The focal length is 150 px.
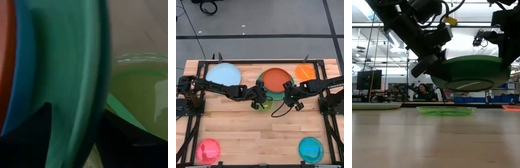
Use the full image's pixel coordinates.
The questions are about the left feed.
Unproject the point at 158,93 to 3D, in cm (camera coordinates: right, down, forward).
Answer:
(7.6, 1.0, 17.0)

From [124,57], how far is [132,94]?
0.155ft

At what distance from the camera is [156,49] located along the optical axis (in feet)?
0.595

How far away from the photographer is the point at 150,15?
7.61 inches

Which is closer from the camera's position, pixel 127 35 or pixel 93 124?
pixel 93 124

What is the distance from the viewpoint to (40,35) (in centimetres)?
11.9

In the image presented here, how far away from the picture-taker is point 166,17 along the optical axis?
184 mm

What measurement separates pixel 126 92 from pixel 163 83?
0.037m

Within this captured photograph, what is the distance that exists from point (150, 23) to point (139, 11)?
2.3 cm

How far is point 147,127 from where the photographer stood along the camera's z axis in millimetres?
167

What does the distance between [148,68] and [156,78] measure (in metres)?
0.013

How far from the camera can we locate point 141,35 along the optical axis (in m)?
0.193

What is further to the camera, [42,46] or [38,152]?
[42,46]

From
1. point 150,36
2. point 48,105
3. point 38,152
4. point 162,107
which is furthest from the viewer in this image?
point 150,36

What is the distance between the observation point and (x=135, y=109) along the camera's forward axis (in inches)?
6.94

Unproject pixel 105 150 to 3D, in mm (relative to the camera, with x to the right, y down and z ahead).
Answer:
(11, 36, 83)

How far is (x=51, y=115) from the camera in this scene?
0.296 feet
